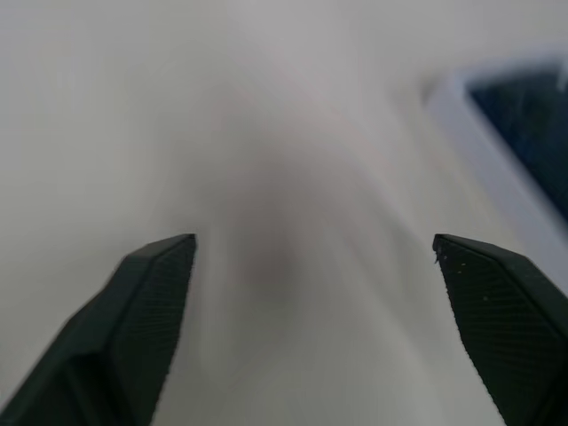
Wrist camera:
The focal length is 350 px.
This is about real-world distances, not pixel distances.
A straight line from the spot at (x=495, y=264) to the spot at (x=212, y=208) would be 8.4 cm long.
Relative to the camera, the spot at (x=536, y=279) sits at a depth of 6.7 cm.
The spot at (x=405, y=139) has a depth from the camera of 15.0 cm.
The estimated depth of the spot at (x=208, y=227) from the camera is 11.7 cm.
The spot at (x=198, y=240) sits 11.4 cm from the camera.
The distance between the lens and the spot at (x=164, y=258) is 7.7 cm.
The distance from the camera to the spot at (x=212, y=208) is 12.0 cm.
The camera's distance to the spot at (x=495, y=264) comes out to 7.2 cm.
